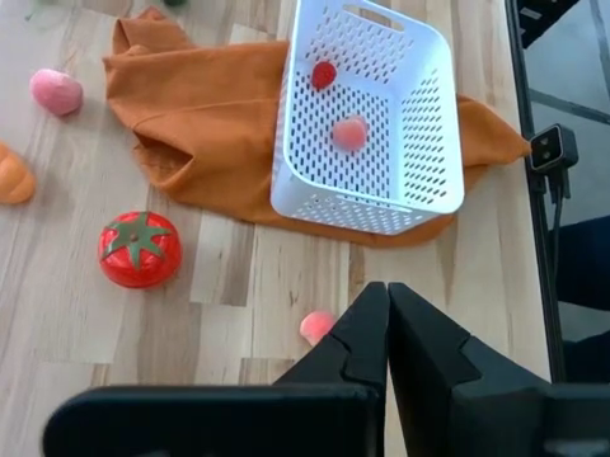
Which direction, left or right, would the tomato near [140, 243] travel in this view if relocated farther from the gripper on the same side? left
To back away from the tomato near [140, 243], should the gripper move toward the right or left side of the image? right
